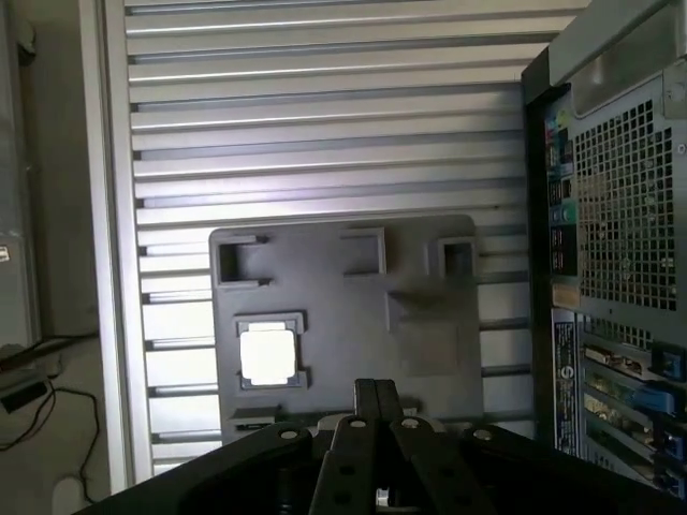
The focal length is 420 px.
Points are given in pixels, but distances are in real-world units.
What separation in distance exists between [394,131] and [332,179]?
0.212 feet

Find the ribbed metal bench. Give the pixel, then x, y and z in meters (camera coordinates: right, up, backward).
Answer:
(322, 130), at (-0.017, 0.108, -0.346)

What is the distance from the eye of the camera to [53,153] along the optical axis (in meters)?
1.154

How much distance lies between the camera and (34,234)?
1.144 meters

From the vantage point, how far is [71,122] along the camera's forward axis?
115.4 centimetres

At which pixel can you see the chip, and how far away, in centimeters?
(267, 355), 32.7 centimeters

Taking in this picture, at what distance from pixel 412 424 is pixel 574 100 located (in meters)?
0.268

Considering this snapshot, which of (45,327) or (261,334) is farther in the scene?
(45,327)

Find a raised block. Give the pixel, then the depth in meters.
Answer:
(430, 322), 0.343 meters

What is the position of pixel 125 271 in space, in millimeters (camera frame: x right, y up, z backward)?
(-180, -8, -347)

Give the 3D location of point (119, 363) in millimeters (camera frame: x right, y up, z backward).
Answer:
(-185, -84, -347)

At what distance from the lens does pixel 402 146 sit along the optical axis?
1.135 ft

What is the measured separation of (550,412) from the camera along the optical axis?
333mm

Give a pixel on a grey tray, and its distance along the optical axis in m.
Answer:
[322,290], 0.342 m

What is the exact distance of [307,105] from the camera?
34.5 centimetres

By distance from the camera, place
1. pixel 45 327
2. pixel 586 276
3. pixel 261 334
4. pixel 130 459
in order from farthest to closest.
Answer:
pixel 45 327
pixel 130 459
pixel 261 334
pixel 586 276

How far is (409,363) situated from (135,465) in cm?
24.4

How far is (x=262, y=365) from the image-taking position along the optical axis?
0.327 metres

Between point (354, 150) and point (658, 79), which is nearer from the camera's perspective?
point (658, 79)

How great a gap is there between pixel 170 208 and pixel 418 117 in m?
0.217

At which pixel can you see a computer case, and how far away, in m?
[623,216], 0.243 m

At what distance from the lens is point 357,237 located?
1.106 feet
